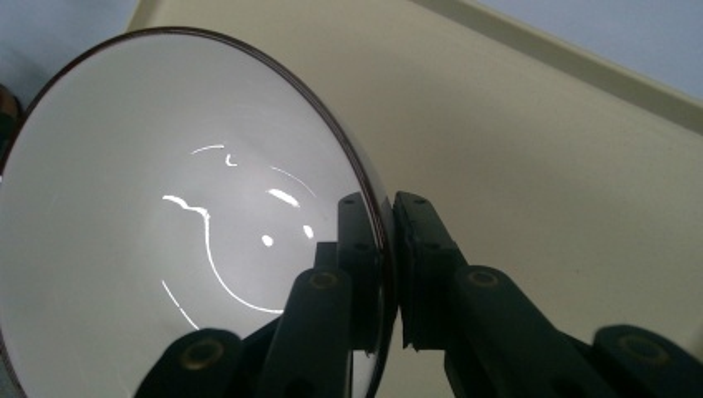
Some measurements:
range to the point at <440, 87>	197mm
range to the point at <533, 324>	57mm
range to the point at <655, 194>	168mm
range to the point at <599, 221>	174mm
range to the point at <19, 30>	293mm
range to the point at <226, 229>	147mm
